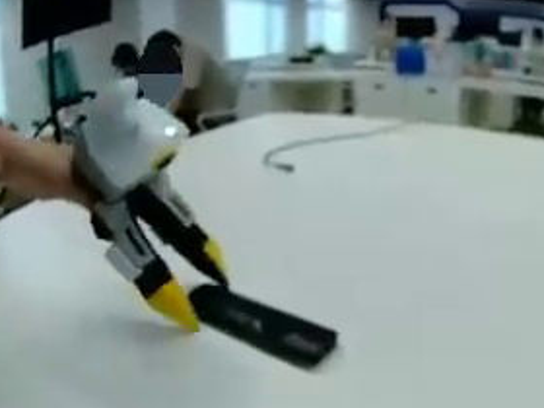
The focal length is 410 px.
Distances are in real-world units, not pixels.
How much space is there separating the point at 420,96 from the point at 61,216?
2.443m

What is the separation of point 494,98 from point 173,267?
11.096ft

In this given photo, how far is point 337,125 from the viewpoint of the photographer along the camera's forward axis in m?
1.114

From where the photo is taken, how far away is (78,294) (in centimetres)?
43.0

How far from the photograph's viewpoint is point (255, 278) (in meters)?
0.416

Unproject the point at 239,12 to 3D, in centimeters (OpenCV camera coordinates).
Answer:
(-47.9, -219.1, 438.8)

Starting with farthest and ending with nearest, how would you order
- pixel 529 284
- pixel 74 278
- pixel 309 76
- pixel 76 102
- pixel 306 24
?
pixel 306 24 > pixel 309 76 > pixel 76 102 > pixel 74 278 > pixel 529 284

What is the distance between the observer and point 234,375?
0.947 feet

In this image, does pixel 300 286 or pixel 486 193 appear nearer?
pixel 300 286

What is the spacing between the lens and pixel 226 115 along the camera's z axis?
8.445 ft

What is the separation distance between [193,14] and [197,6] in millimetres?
100

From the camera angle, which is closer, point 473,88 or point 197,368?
point 197,368

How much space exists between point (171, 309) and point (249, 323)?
0.222ft

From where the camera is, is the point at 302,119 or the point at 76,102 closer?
the point at 302,119

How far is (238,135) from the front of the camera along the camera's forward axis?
3.647 ft

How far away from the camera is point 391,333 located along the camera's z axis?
309 millimetres

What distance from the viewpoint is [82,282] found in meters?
0.452

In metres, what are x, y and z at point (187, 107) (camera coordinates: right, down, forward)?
(-0.526, -0.576, 2.406)

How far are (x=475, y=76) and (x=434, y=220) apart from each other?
267.5cm

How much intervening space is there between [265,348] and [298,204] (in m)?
0.304

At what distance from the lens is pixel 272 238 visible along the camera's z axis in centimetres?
49.8

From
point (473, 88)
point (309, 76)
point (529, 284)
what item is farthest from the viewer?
point (309, 76)

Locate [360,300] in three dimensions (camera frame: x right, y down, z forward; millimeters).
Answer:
(79, 87, 357)
